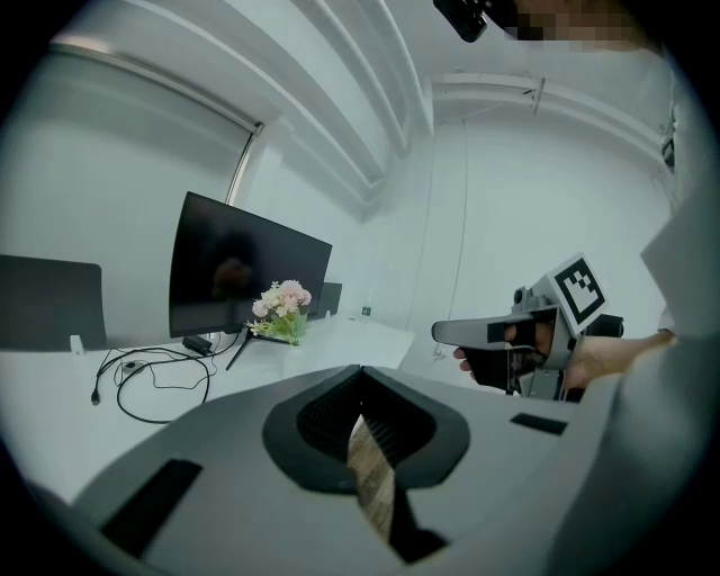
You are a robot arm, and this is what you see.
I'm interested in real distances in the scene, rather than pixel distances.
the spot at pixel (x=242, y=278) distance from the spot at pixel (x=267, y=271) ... 3.5 inches
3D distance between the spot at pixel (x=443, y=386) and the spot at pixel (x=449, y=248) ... 52.3 inches
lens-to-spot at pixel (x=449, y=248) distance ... 46.9 inches
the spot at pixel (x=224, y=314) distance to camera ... 16.3 inches
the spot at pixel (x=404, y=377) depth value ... 3.6 inches
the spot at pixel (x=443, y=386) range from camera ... 2.9 inches
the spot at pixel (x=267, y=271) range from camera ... 20.5 inches
